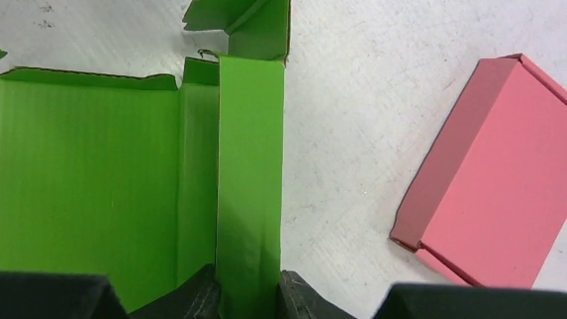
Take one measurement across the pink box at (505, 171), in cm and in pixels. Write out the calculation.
Physical span ≈ 12.5 cm
Edges: (448, 277), (555, 82)
Span in the image = sqrt((555 - 448)^2 + (277 - 82)^2) = 222 px
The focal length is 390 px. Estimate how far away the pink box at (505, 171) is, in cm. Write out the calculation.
Depth = focal length * physical span / span in the image = 390 * 12.5 / 222 = 22.0 cm
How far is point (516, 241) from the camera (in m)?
0.21
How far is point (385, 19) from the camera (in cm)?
21.8
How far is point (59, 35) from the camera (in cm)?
17.6
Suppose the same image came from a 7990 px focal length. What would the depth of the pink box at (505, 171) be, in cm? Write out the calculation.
Depth = focal length * physical span / span in the image = 7990 * 12.5 / 222 = 449.9 cm
